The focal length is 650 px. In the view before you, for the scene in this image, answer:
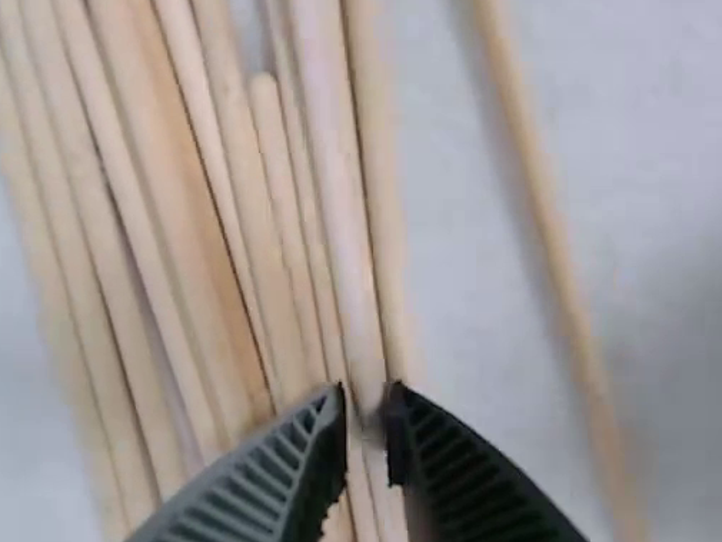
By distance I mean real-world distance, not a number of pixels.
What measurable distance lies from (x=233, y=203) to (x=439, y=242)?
0.046 metres

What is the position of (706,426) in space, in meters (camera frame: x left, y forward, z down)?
(-0.074, 0.138, 0.033)

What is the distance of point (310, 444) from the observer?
0.422 ft

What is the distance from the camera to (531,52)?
11.6 cm

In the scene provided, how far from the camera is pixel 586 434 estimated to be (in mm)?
141

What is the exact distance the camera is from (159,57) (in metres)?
0.135

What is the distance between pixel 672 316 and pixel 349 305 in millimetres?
65

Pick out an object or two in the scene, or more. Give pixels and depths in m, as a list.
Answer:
- wooden chopsticks (200,232): 0.142 m

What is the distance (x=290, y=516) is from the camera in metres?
0.114

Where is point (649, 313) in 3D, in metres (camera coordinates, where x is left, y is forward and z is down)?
(-0.058, 0.130, 0.009)

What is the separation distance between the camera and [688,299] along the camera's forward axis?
0.423 feet

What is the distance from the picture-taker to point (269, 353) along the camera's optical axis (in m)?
0.151

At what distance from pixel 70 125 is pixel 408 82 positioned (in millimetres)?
72

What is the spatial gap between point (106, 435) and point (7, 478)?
30 millimetres

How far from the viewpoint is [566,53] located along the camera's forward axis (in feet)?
0.379
